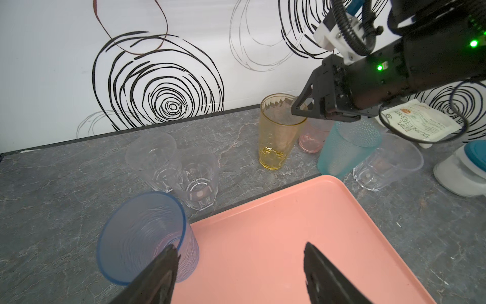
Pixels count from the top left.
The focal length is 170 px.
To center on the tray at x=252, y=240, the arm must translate right.
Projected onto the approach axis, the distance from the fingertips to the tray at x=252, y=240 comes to 0.14m.
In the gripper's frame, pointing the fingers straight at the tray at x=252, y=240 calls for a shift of 0.02m right and 0.17m down.
